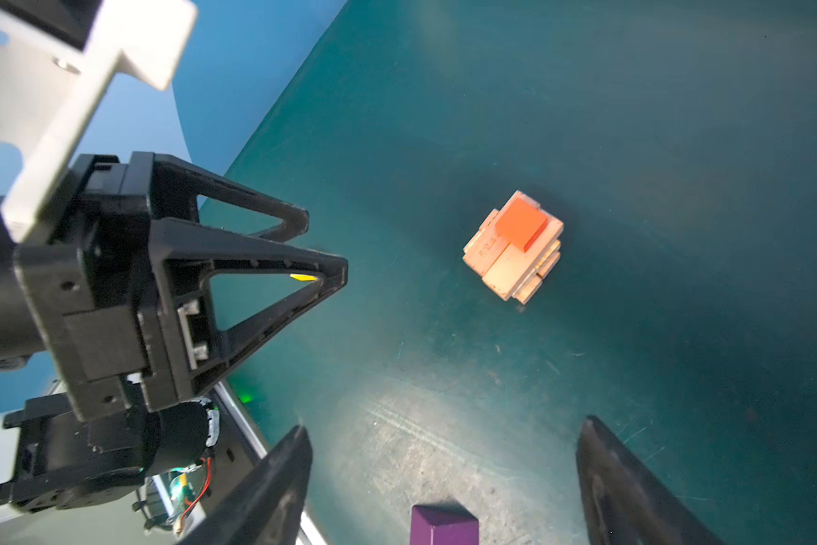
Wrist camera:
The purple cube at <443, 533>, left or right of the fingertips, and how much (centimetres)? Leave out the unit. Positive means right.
1.1
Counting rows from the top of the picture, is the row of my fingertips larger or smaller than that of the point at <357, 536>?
smaller
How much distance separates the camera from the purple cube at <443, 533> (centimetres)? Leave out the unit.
23.7
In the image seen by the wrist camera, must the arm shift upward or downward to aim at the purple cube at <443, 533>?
down
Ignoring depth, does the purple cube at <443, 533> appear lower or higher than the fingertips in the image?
lower
